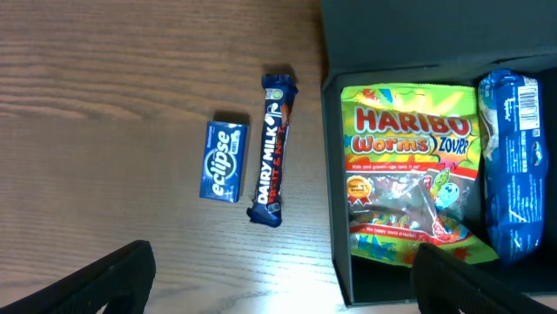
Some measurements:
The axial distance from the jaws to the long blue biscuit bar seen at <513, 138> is 6.0 in.
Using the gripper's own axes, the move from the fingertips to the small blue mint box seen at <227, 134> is 2.0 in left, 1.1 in down and 7.1 in forward.
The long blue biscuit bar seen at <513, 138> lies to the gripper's right.
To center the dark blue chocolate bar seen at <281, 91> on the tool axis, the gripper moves 0.1 in right and 0.5 in up.
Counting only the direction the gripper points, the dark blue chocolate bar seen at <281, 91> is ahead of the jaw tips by 7.5 in.
